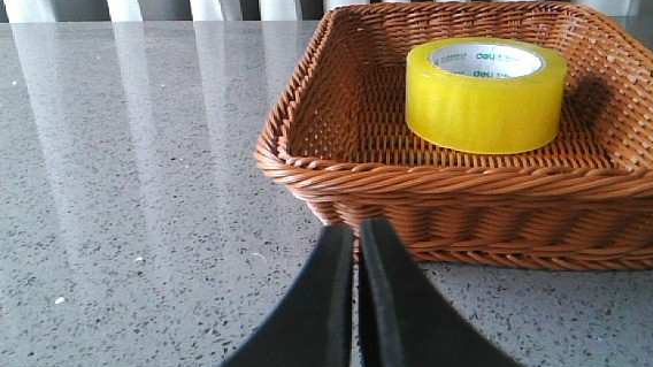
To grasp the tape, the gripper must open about 10.7 centimeters.
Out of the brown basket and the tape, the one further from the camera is the tape.
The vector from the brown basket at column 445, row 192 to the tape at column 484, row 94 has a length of 13.6 centimeters.
